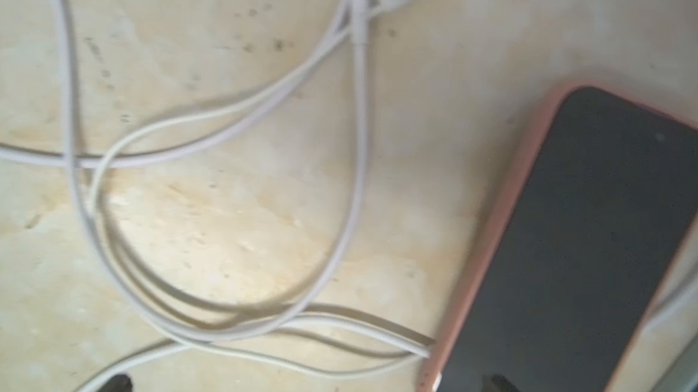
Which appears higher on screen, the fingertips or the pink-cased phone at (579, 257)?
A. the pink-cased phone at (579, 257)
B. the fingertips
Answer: A
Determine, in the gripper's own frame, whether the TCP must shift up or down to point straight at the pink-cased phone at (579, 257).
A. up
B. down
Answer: B
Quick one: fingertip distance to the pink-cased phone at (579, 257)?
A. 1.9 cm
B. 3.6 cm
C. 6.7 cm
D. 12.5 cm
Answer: D
